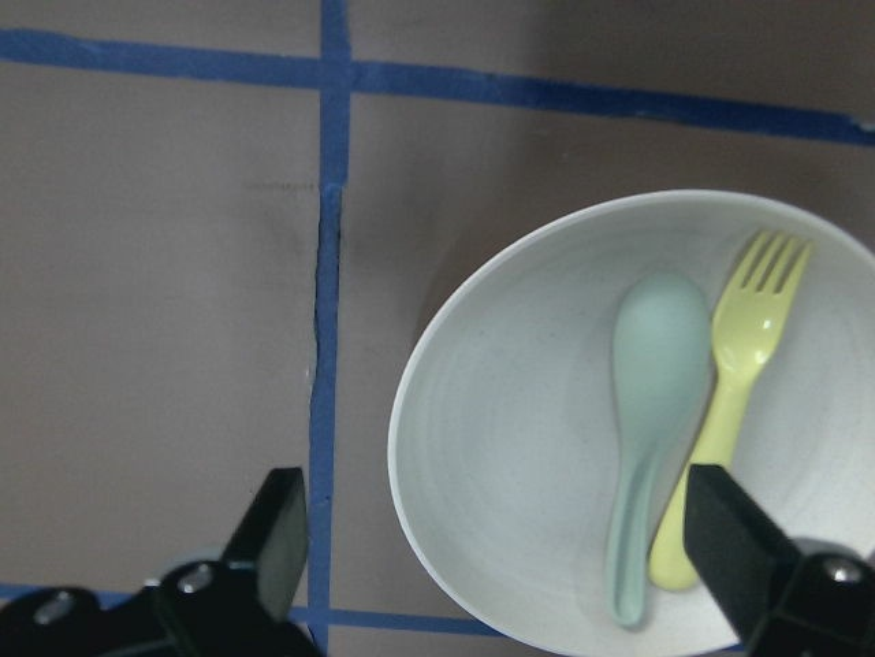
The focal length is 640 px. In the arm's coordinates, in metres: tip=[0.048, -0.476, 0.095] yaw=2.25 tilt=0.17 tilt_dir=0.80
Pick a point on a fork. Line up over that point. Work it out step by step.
Fork: pixel (755, 304)
Going straight down, the gripper lands at: (478, 339)
Offset right in the picture ≈ 0.098 m
Offset up in the picture ≈ 0.018 m
Picture right, in the arm's axes = (cos(yaw), sin(yaw)) = (cos(2.25), sin(2.25)) = (-0.628, 0.778)
Picture up, in the arm's axes = (-sin(yaw), cos(yaw)) = (-0.778, -0.628)
Move = offset right * picture right + offset up * picture up = 0.098 * (-0.628, 0.778) + 0.018 * (-0.778, -0.628) = (-0.076, 0.065) m
Goal = tip + move = (0.048, -0.476) + (-0.076, 0.065) = (-0.028, -0.411) m
Distance to move = sqrt((-0.076)^2 + 0.065^2) = 0.100 m
Lined up already (within 0.02 m)? 0.100 >= 0.02, so no
